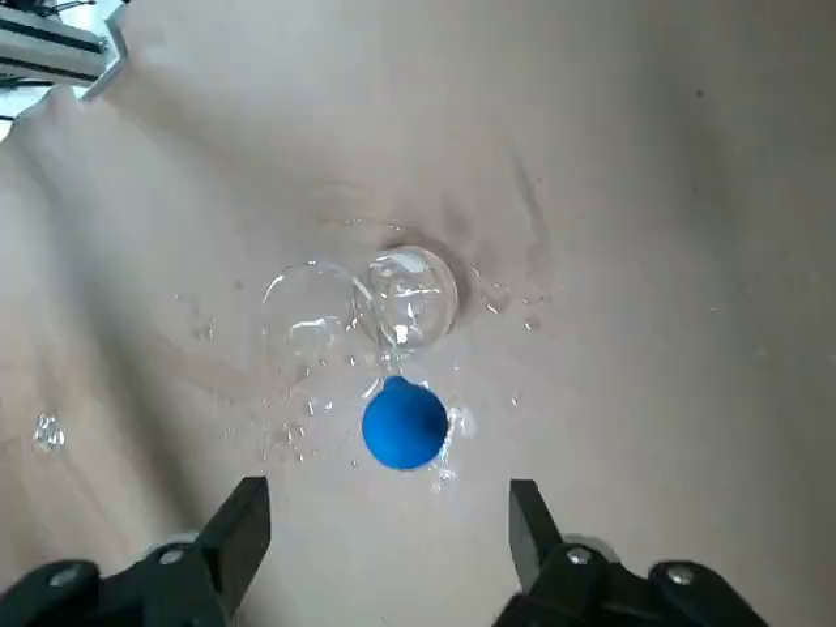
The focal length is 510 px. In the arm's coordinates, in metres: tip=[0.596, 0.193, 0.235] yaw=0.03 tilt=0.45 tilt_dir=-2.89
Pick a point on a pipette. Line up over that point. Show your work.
Pipette: at (405, 422)
Where the gripper would land: (438, 444)
Error right in the picture ≈ -0.012 m
Error up in the picture ≈ 0.008 m
Picture right, in the arm's axes = (cos(yaw), sin(yaw)) = (cos(0.03), sin(0.03)) = (1.000, 0.030)
Picture up, in the arm's axes = (-sin(yaw), cos(yaw)) = (-0.030, 1.000)
Move = error right × picture right + error up × picture up = -0.012 × (1.000, 0.030) + 0.008 × (-0.030, 1.000) = (-0.012, 0.008) m
Goal = tip + move = (0.596, 0.193) + (-0.012, 0.008) = (0.584, 0.201) m
Length of the move = √((-0.012)² + 0.008²) = 0.014 m
Lined up before the move (within 0.02 m)? 0.014 < 0.02, so yes
